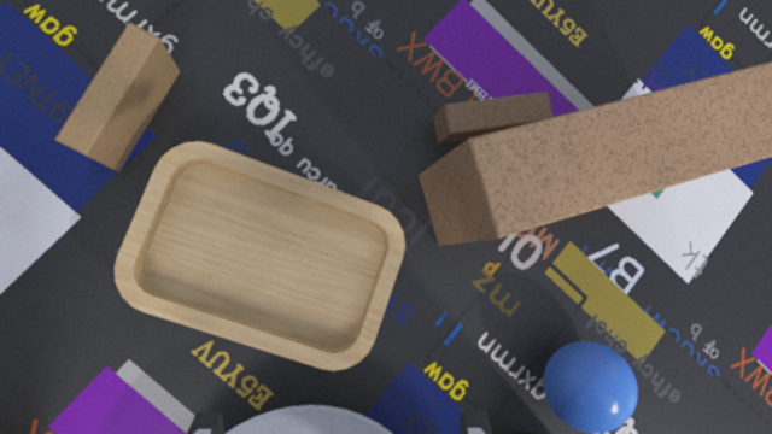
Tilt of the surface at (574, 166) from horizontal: 0°
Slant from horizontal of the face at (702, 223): 0°
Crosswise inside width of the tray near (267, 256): 59 mm
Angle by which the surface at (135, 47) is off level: 0°
